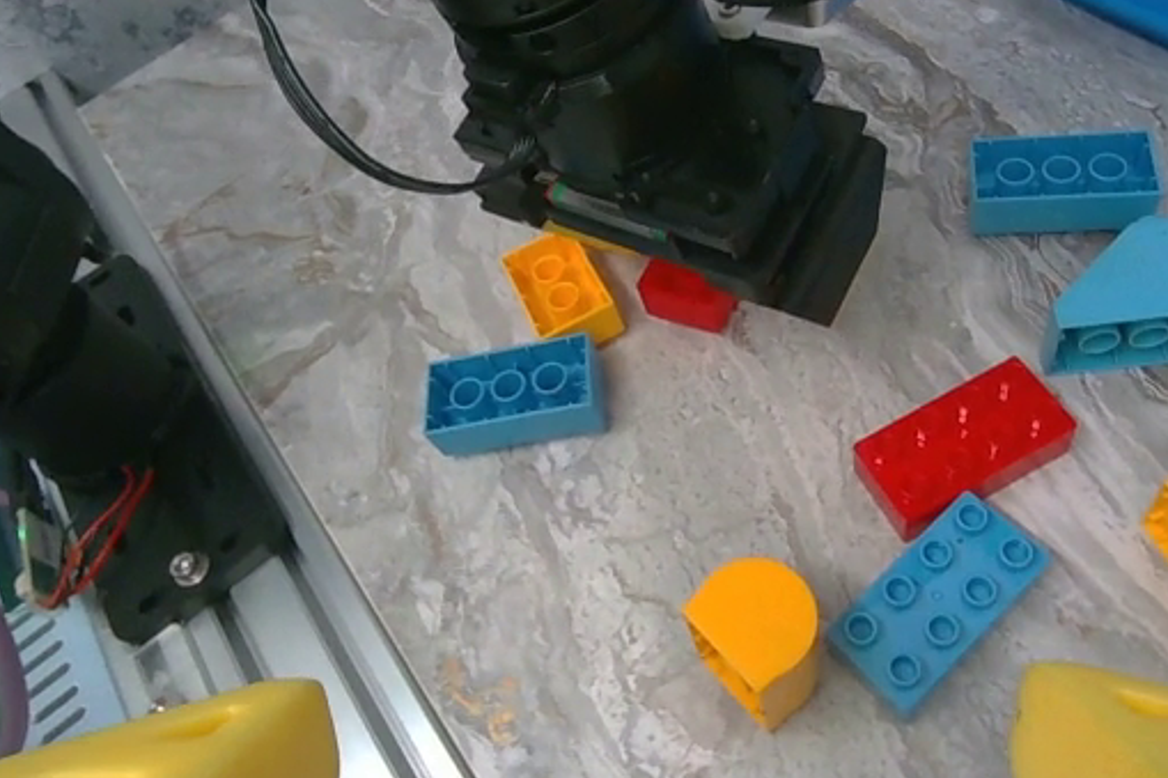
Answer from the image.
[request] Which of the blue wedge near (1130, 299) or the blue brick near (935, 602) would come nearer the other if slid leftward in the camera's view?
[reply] the blue wedge
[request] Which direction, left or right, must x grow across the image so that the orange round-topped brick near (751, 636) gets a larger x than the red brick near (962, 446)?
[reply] left
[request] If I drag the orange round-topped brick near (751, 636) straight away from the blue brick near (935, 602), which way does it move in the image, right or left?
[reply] left
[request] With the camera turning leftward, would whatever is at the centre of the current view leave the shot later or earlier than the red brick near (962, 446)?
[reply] later
